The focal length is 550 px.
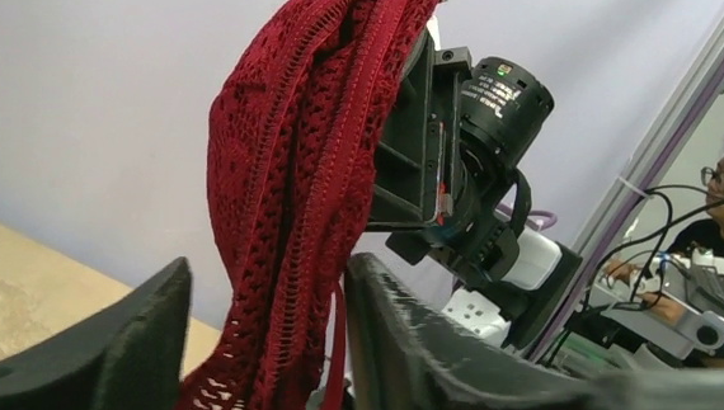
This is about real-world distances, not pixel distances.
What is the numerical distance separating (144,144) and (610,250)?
0.621 m

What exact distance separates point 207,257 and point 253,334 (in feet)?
2.197

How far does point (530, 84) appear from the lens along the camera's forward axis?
336mm

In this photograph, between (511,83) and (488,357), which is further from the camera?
(511,83)

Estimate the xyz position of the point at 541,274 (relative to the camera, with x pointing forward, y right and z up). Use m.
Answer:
(0.573, 0.178, -0.069)

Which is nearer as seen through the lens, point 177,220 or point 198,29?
point 198,29

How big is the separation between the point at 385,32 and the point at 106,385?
9.0 cm

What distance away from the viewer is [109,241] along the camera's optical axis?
74.7cm

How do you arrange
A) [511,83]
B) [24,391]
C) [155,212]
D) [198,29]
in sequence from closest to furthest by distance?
[24,391] → [511,83] → [198,29] → [155,212]

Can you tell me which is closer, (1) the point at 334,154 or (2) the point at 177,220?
(1) the point at 334,154

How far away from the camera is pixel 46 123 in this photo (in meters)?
0.699

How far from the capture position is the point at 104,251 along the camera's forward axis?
0.750 m

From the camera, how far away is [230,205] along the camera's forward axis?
0.433 ft

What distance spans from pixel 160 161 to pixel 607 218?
58.5 cm

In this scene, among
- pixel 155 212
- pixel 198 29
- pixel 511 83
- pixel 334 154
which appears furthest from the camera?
pixel 155 212

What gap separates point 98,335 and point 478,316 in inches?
20.74

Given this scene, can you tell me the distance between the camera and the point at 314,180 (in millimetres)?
117

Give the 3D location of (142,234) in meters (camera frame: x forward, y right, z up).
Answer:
(0.745, -0.310, -0.041)

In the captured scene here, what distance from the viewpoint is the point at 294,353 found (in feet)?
0.383

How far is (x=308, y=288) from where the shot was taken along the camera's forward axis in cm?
11.7

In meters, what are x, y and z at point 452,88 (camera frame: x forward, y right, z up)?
(0.278, 0.045, 0.059)

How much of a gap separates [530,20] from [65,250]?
0.697m

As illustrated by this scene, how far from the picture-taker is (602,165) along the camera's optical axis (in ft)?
2.376
